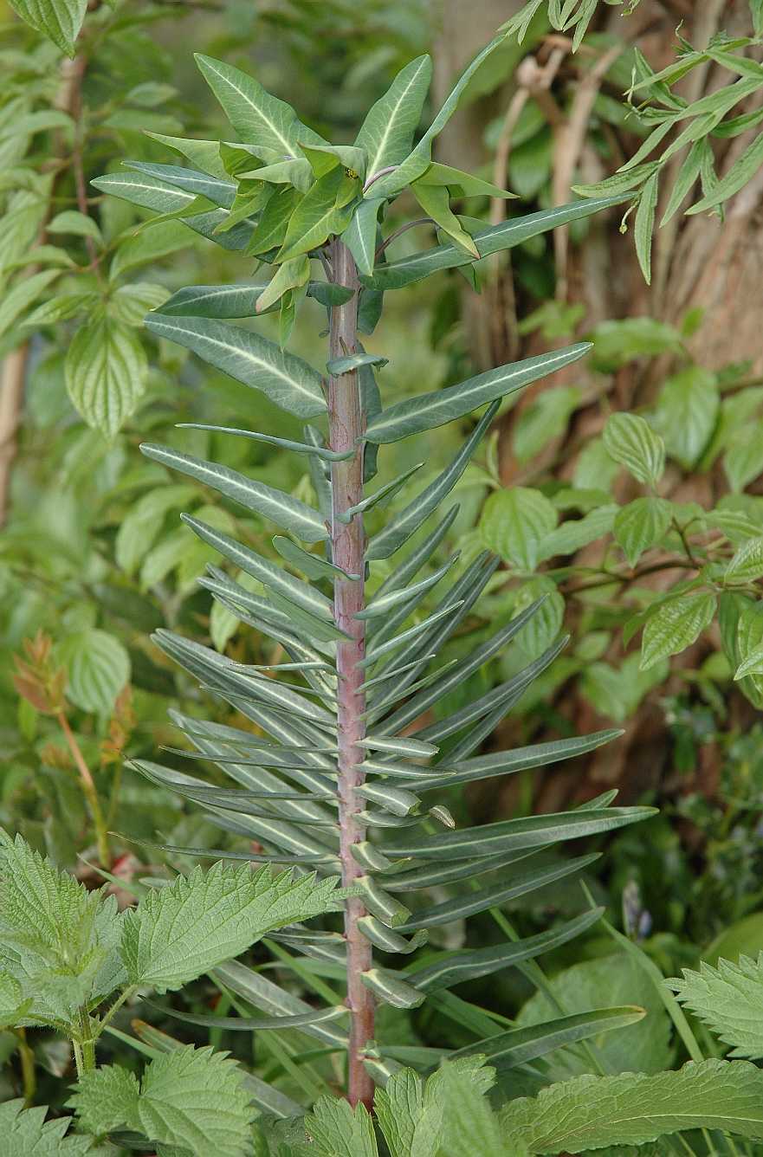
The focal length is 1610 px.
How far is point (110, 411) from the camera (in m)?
0.983
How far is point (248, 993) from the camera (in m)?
0.823
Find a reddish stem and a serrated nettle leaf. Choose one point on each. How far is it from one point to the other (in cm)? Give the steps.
Reddish stem: at (352, 656), depth ≈ 76.4 cm
Serrated nettle leaf: at (214, 921), depth ≈ 72.1 cm
Offset across the image ≈ 13.1 cm
Depth offset = 76.4 − 72.1 = 4.3 cm
Distance = √(offset across the image² + depth offset²) = √(13.1² + 4.3²) = 13.8 cm
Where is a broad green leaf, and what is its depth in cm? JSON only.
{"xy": [483, 242], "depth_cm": 70.6}
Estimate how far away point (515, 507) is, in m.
0.977
